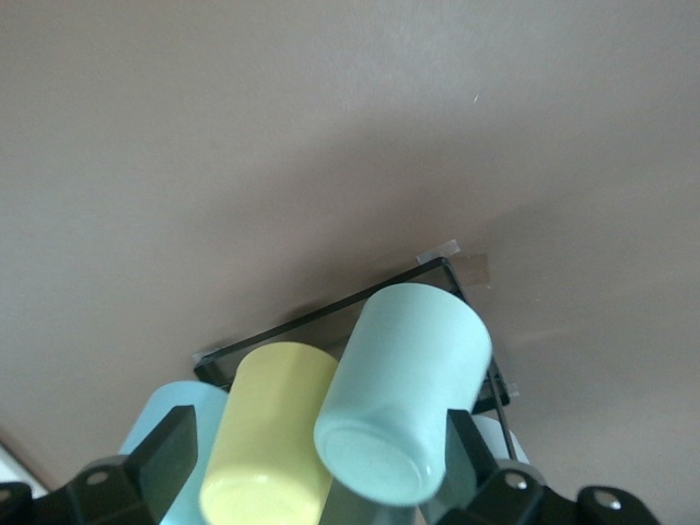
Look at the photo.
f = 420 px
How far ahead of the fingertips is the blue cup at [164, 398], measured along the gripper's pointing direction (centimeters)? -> 8.5
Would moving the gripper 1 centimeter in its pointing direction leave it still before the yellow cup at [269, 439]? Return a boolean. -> true
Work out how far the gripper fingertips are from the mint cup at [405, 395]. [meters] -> 0.035
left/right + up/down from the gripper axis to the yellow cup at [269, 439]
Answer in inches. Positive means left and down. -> +1.0, +0.9
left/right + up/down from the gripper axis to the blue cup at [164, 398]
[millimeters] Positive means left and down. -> +101, +30
